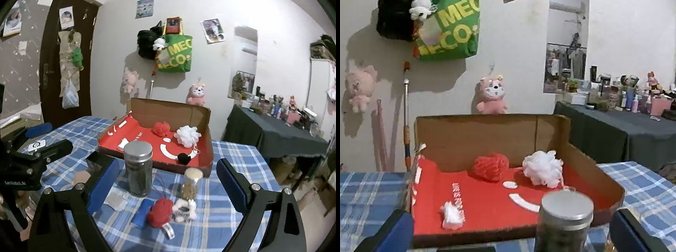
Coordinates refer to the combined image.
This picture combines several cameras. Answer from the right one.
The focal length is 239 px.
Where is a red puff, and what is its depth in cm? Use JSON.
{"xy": [490, 167], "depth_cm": 51.9}
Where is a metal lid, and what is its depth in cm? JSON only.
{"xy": [566, 208], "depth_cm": 23.5}
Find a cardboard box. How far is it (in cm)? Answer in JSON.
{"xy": [603, 184], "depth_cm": 44.0}
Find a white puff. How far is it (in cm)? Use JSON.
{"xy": [543, 168], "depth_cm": 50.9}
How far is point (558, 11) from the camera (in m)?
1.32
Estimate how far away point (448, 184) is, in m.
0.51
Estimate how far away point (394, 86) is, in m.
1.22
